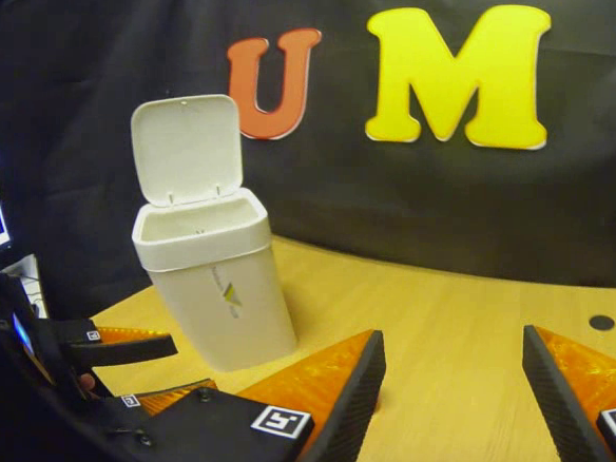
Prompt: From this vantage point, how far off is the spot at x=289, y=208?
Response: 0.867 metres

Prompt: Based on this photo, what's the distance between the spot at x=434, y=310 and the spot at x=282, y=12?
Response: 0.839 metres

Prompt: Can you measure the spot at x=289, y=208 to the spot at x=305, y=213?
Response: 0.051 metres

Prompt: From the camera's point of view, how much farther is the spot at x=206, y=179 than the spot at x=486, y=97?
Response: 0.128 metres

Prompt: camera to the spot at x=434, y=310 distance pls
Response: 0.604 metres

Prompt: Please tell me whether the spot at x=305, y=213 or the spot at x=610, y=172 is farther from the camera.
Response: the spot at x=305, y=213

